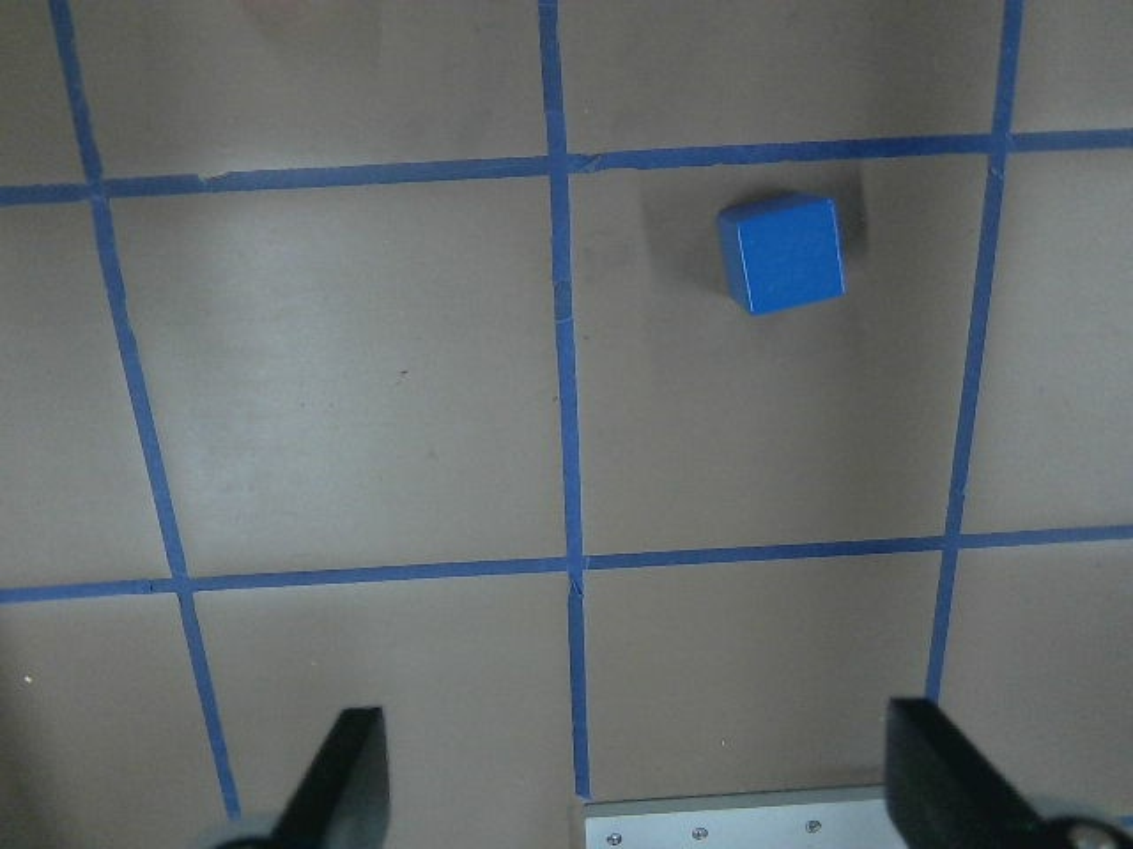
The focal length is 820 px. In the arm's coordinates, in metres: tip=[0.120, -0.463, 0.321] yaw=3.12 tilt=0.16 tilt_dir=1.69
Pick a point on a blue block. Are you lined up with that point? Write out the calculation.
Blue block: at (781, 243)
Where the gripper would land: (577, 376)
Error right in the image ≈ 0.100 m
Error up in the image ≈ 0.075 m
Image right, in the arm's axes = (cos(yaw), sin(yaw)) = (cos(3.12), sin(3.12)) = (-1.000, 0.022)
Image up, in the arm's axes = (-sin(yaw), cos(yaw)) = (-0.022, -1.000)
Move = error right · image right + error up · image up = 0.100 · (-1.000, 0.022) + 0.075 · (-0.022, -1.000) = (-0.102, -0.073) m
Target = tip + move = (0.120, -0.463) + (-0.102, -0.073) = (0.018, -0.536) m
Length of the move = √((-0.102)² + (-0.073)²) = 0.125 m
Lined up (within 0.02 m)? 0.125 ≥ 0.02, so no
